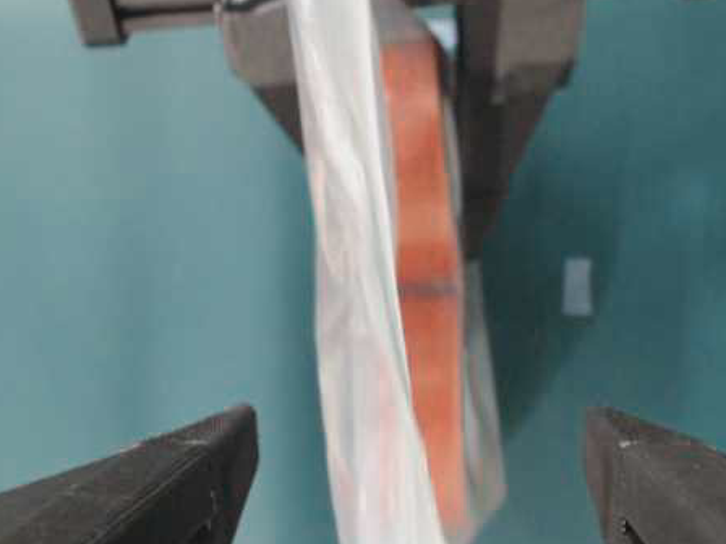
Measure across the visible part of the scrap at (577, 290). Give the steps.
True size ≈ 2.0 cm
Edge pixels: (577, 256), (577, 318)
Apparent size = 318 - 256 = 62 px
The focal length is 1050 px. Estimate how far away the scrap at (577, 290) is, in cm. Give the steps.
Depth = focal length · true size / apparent size = 1050 · 2.0 / 62 = 33.9 cm
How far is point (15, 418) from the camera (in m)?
0.358
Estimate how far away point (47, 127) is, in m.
0.351
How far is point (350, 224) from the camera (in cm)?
17.7
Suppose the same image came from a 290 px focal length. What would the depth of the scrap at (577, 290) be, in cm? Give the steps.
Depth = focal length · true size / apparent size = 290 · 2.0 / 62 = 9.4 cm
